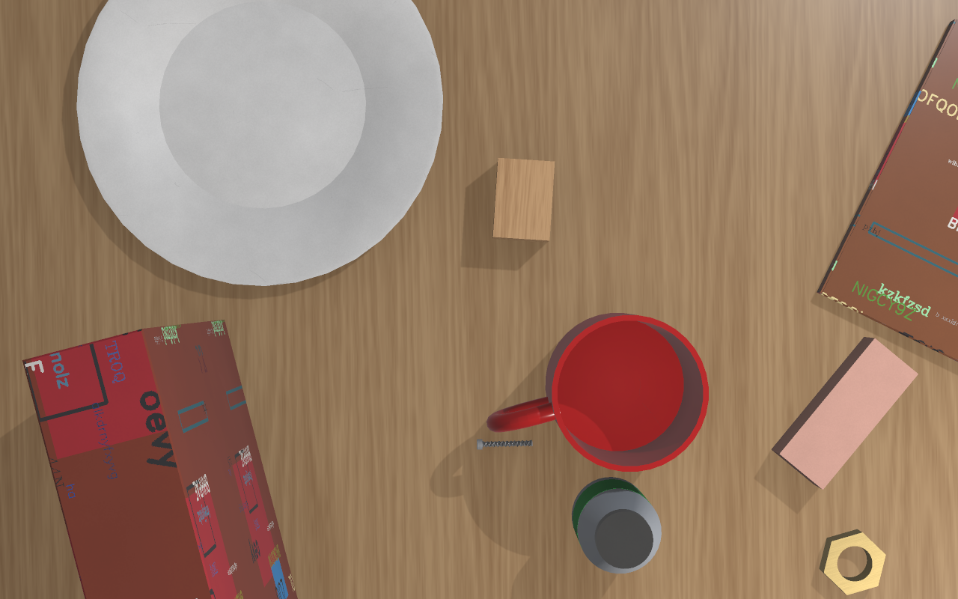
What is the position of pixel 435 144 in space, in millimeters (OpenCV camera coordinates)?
(-25, -88, 1178)

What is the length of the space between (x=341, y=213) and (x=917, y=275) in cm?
33.2

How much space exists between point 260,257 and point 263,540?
0.169 meters

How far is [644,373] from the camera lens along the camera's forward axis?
1193 mm

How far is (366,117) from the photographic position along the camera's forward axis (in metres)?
1.192

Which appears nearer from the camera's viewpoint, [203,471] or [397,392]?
[203,471]

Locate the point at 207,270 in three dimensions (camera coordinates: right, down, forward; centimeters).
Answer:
(-15.5, -1.6, 117.9)

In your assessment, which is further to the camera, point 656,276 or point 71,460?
point 656,276

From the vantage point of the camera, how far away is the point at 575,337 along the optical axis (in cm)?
109.0

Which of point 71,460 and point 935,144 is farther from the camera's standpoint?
point 935,144

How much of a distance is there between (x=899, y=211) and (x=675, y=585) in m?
0.251

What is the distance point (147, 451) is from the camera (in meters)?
0.905

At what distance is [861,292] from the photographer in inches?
46.58

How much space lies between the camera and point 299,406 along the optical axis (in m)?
1.197

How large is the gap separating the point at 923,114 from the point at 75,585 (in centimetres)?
56.0

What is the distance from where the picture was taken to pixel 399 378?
1.197 metres

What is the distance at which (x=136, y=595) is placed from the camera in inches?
35.63

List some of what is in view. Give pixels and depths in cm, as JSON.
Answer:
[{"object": "plate", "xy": [260, 129], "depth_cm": 119.3}, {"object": "mug", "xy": [620, 392], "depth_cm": 119.3}]
